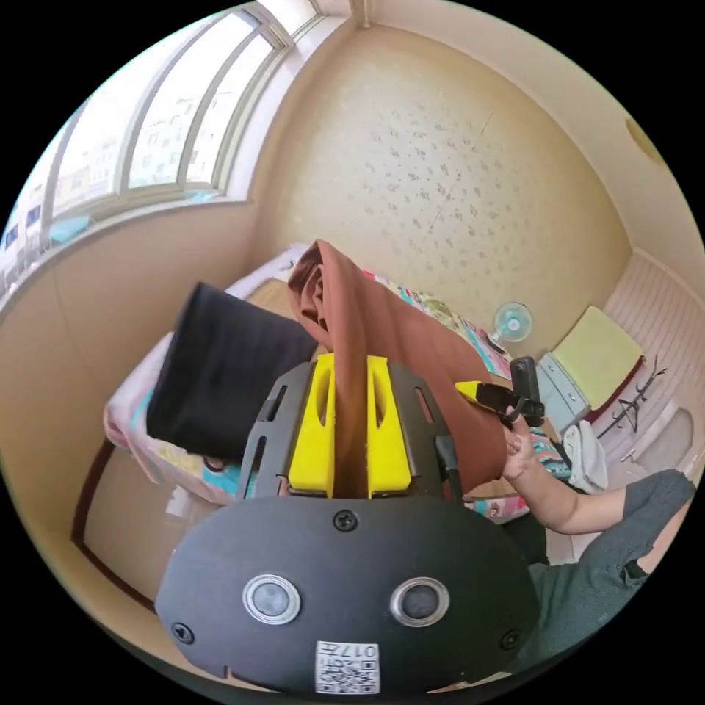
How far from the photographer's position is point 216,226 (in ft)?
3.54

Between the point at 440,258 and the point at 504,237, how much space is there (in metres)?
0.72

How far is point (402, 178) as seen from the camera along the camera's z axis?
4.253ft

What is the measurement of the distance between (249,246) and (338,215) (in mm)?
859

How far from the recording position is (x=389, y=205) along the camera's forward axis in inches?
57.28

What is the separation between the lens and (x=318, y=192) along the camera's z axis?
4.633 ft

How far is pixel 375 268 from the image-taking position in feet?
5.96

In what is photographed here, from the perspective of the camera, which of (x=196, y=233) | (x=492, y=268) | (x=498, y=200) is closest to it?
(x=196, y=233)

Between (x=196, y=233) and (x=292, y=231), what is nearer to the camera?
(x=196, y=233)

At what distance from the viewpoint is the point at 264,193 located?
1.39 meters

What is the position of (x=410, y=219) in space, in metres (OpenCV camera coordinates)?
(0.481, -1.222, 1.520)

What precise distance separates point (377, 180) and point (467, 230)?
0.92 m

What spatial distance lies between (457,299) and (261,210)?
2.11m

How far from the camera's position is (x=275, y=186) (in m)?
1.36

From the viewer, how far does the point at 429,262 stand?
1.74m

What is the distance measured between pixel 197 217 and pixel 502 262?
2.57 meters

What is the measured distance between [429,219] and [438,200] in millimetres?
201

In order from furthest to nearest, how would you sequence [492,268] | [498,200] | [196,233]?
1. [492,268]
2. [498,200]
3. [196,233]

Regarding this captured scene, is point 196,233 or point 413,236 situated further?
point 413,236

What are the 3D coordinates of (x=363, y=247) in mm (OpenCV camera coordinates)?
(81, -1022, 1703)

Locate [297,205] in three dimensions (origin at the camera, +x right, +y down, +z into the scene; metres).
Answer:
(-0.503, -1.357, 1.481)

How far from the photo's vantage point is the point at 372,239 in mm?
1655
